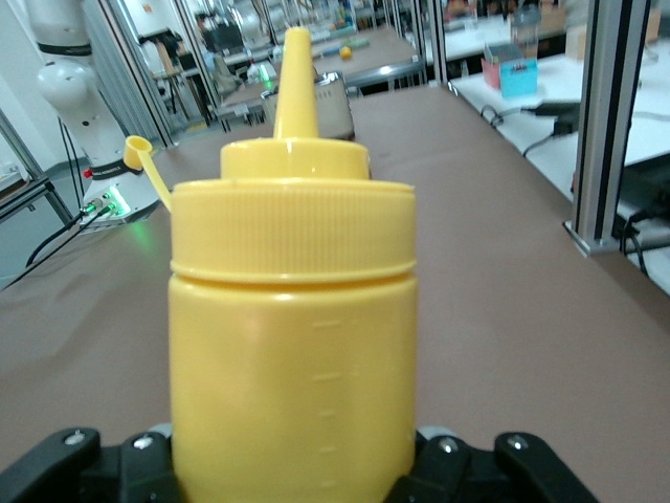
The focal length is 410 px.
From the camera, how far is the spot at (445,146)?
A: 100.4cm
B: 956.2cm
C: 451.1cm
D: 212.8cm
A

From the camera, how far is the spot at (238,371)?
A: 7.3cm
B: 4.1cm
A

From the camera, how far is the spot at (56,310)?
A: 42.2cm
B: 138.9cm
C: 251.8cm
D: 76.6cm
D

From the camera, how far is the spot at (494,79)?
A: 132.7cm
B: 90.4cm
A

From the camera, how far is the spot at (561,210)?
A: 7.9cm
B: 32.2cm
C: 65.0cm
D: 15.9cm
C

